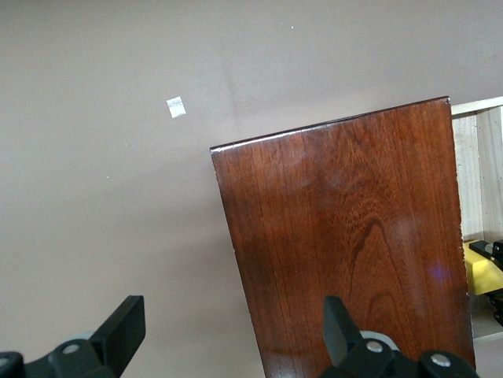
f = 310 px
Prompt: gripper to the yellow block at x=484, y=276: go left or go right? Format: JSON
Response: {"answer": "right"}

Prompt: Current distance from fingertips to the small white scrap at x=175, y=104? [m] Format: JSON
Response: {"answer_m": 0.414}

Prompt: What is the forward (approach-axis) distance from the jaw tips to the yellow block at x=484, y=276? [m] Format: JSON
Response: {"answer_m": 0.229}

